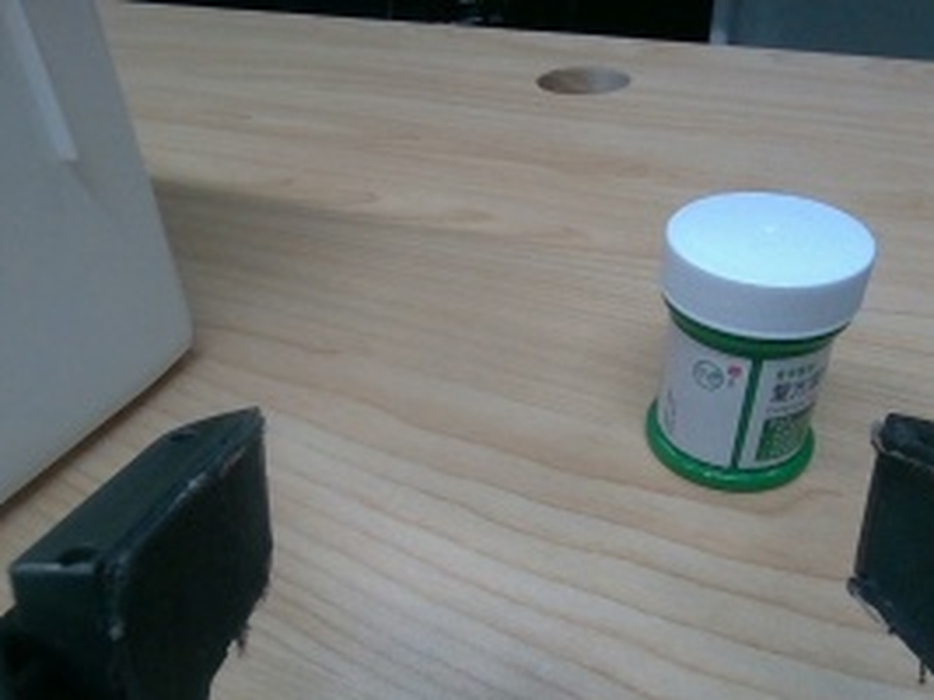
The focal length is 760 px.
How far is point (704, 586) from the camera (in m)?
0.154
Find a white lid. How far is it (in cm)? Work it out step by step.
Location: (771, 253)
Endpoints: (665, 248), (865, 282)
Size in pixels = sqrt((865 - 665)^2 + (282 - 248)^2) = 203 px
True size: about 3.7 cm
Distance = focal length * true size / size in pixels = 760 * 3.7 / 203 = 13.9 cm
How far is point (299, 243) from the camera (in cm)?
27.6
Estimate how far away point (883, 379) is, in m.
0.201
